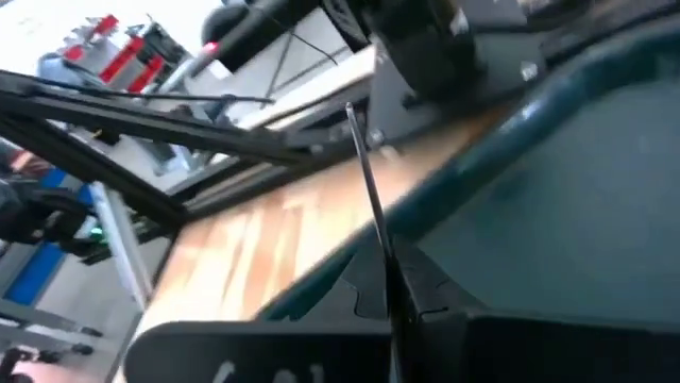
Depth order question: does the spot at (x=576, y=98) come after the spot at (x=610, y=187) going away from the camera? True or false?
true

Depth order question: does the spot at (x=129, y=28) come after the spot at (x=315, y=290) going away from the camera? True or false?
true

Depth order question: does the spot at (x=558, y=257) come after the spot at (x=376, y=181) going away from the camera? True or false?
false

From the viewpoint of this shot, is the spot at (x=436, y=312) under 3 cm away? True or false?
false

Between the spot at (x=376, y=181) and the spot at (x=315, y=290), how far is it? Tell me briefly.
Going straight from the spot at (x=315, y=290) to the spot at (x=376, y=181) covers 9.8 cm.

